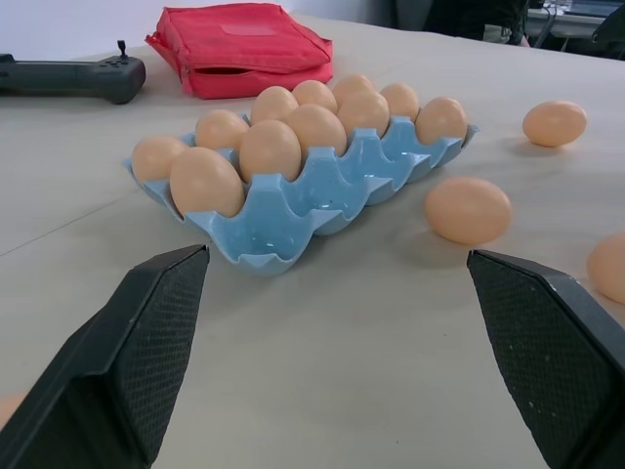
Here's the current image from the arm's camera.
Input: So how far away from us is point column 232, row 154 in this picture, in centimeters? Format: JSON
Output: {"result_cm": 23.5}
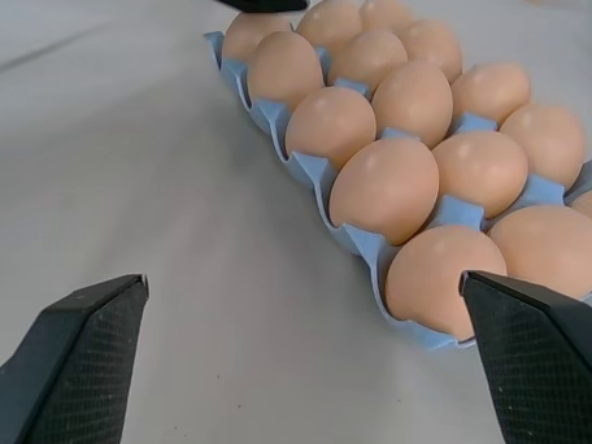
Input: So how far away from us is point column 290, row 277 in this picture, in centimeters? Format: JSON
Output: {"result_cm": 22.4}
